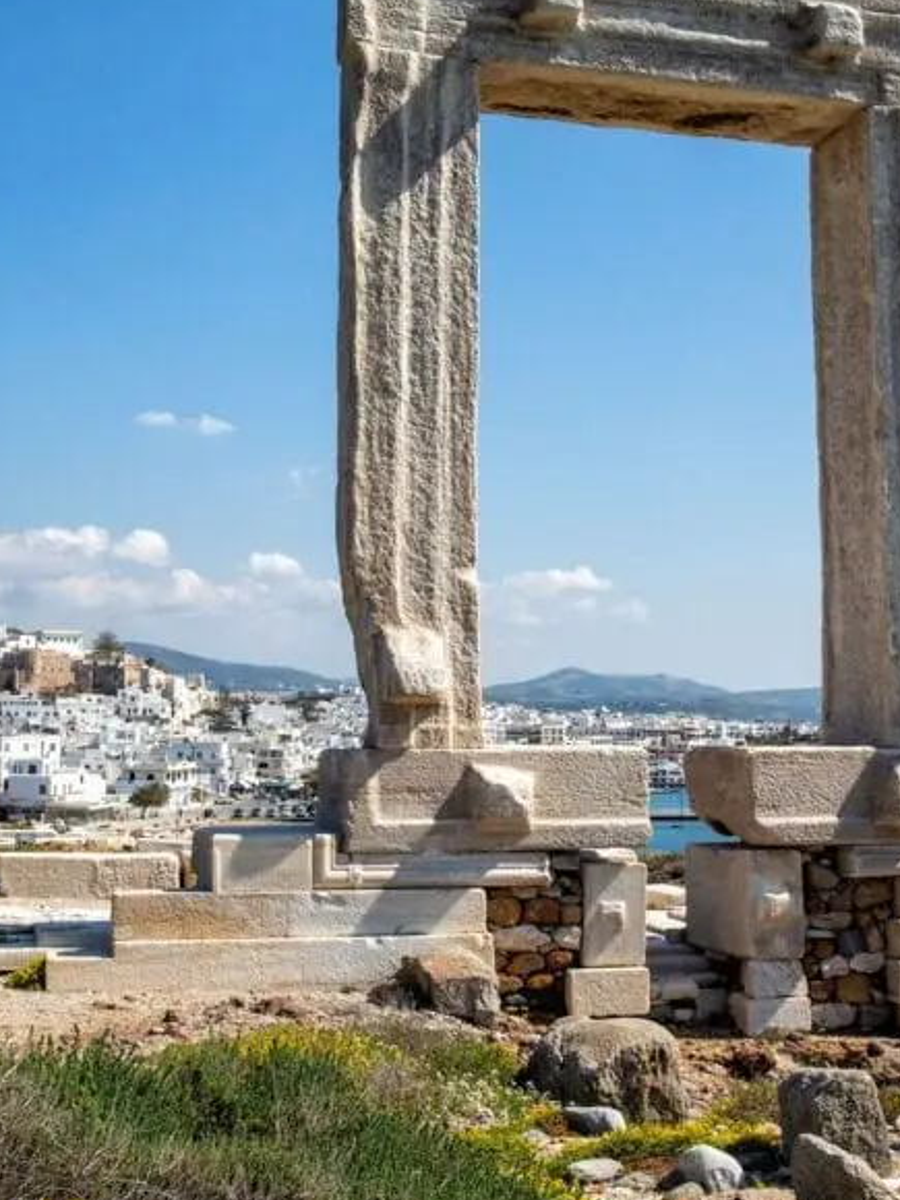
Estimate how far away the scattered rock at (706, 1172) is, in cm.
614.5
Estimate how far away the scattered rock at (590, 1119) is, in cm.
691.8
